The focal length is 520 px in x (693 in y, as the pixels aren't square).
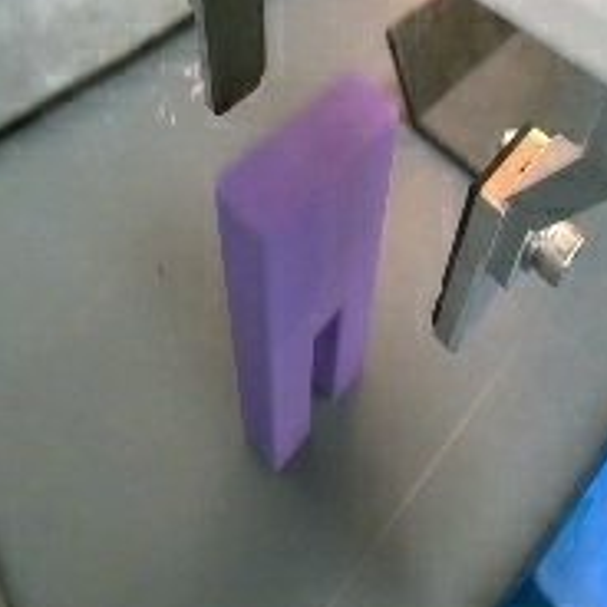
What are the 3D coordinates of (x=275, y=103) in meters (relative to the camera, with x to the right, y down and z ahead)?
(-0.016, -0.088, 0.301)

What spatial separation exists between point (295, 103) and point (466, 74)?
0.10 meters

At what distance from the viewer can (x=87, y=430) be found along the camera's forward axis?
0.21m

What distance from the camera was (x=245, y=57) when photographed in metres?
0.15

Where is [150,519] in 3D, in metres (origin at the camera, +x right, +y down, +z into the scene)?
(-0.056, 0.060, 0.190)

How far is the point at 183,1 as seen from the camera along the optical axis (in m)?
0.32

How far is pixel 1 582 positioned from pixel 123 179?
0.15m

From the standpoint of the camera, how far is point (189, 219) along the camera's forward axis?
259 millimetres

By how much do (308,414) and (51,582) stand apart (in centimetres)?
10.1

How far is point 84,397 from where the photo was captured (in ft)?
0.70

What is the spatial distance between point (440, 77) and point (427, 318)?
120 mm

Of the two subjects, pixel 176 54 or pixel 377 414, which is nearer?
pixel 377 414

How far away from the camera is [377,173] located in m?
0.15

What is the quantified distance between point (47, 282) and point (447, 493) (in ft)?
0.62

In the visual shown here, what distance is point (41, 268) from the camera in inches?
9.56

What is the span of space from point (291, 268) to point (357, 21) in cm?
24.9

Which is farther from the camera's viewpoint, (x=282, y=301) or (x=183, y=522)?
(x=183, y=522)

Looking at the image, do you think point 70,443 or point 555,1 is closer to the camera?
point 555,1

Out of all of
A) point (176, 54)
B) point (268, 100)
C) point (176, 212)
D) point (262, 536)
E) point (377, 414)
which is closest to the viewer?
point (262, 536)

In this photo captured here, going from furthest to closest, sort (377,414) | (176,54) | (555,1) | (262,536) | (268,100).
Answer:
1. (176,54)
2. (268,100)
3. (377,414)
4. (262,536)
5. (555,1)

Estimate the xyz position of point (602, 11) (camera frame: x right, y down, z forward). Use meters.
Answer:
(0.035, -0.026, 0.060)

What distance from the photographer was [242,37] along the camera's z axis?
14.7 cm

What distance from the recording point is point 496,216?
0.11m
